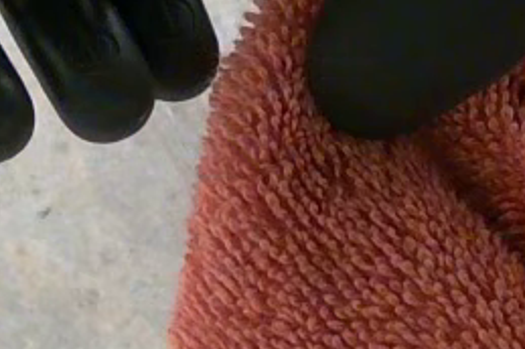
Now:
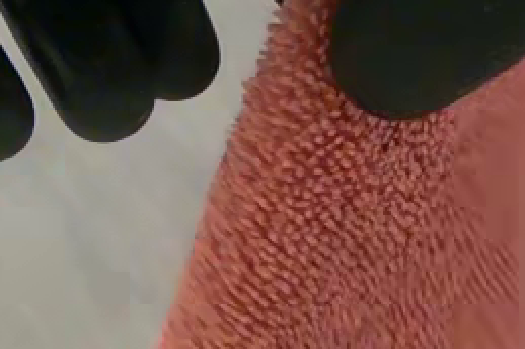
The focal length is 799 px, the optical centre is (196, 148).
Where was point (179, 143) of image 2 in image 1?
out of view
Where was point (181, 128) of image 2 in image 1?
out of view
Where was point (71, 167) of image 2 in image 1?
out of view
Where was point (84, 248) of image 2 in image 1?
out of view
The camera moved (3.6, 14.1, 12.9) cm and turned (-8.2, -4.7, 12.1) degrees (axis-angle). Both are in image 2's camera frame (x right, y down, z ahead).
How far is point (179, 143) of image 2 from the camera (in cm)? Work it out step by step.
Match in image 1: out of view, so can't triangulate
Depth by eye ≈ 57.4 cm
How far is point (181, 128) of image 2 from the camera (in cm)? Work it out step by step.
Match in image 1: out of view, so can't triangulate
Depth by eye ≈ 57.5 cm
